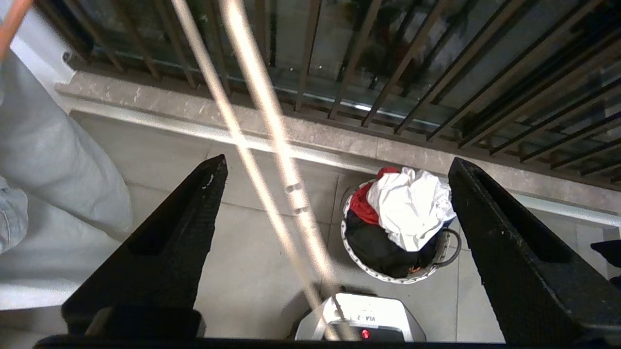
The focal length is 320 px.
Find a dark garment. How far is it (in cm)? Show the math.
Position in the image: (380, 253)
Endpoints: (345, 236), (432, 259)
Size in the image = sqrt((432 - 345)^2 + (259 - 236)^2) = 90 px
True size: about 31.0 cm
Depth = focal length * true size / size in the image = 320 * 31.0 / 90 = 110.2 cm
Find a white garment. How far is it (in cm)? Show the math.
Position in the image: (408, 195)
Endpoints: (384, 174), (437, 231)
Size in the image = sqrt((437 - 384)^2 + (231 - 174)^2) = 78 px
True size: about 25.2 cm
Depth = focal length * true size / size in the image = 320 * 25.2 / 78 = 103.4 cm
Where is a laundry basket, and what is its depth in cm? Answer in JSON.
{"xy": [421, 274], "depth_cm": 103.1}
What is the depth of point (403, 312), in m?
1.071
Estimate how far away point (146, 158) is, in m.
1.371
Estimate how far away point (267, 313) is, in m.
1.260
